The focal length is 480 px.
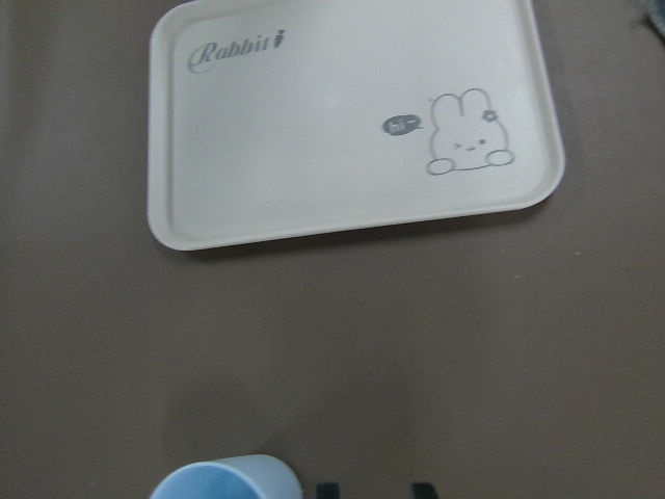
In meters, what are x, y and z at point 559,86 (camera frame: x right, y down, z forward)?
(0.162, -0.116, 0.344)

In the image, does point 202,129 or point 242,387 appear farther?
point 202,129

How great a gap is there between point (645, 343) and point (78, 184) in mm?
442

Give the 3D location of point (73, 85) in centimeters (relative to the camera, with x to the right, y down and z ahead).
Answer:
(-23.7, -14.8, 43.6)

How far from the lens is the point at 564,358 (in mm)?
304

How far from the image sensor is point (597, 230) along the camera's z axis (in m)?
0.317

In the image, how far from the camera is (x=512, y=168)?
33.6 centimetres

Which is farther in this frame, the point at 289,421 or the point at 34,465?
the point at 34,465

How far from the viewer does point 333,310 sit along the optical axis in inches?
13.44

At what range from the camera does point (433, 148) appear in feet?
1.153

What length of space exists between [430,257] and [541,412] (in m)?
0.120

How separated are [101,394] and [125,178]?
0.570 ft

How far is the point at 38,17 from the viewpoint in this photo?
0.464m

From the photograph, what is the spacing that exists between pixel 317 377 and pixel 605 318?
0.191 meters

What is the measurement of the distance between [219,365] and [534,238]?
0.782ft

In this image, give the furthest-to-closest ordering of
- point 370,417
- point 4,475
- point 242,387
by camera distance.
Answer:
1. point 4,475
2. point 242,387
3. point 370,417

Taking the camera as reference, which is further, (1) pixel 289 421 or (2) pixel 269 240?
(2) pixel 269 240

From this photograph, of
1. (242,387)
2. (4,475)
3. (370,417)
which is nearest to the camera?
(370,417)

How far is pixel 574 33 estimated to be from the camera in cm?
35.0

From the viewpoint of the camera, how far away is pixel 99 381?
1.203 feet

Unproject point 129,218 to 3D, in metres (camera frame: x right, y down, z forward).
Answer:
(-0.167, -0.024, 0.393)

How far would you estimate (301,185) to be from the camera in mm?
366

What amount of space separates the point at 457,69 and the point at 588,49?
9.2 centimetres
